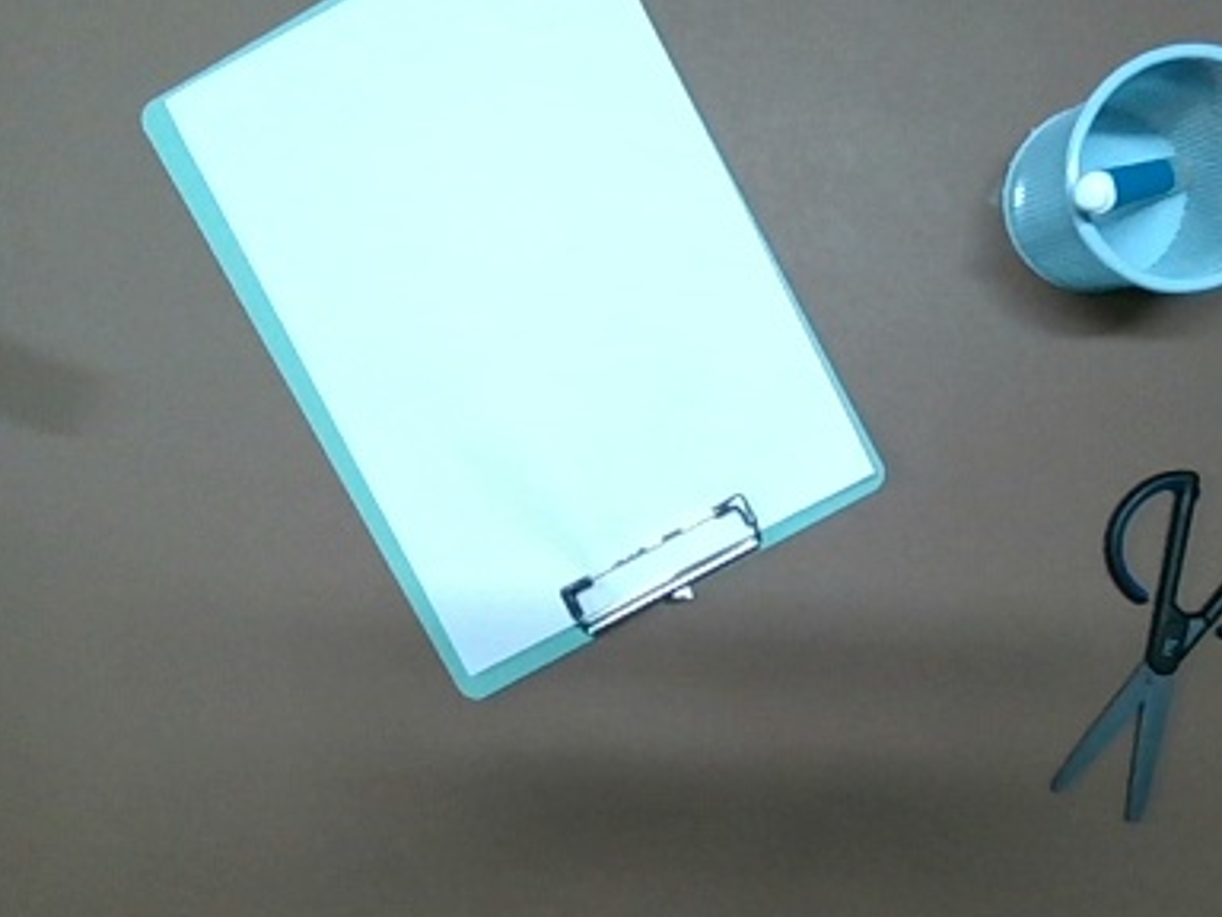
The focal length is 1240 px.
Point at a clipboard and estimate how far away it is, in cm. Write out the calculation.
Pixel: (456, 183)
Edges: (304, 409), (729, 172)
Apparent size = √((729 - 304)² + (409 - 172)²) = 487 px
Real size ≈ 22.1 cm
Distance from the camera = focal length · real size / apparent size = 1240 · 22.1 / 487 = 56.3 cm
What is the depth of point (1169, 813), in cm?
57.4
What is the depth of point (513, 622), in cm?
57.2
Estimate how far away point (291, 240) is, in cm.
55.8
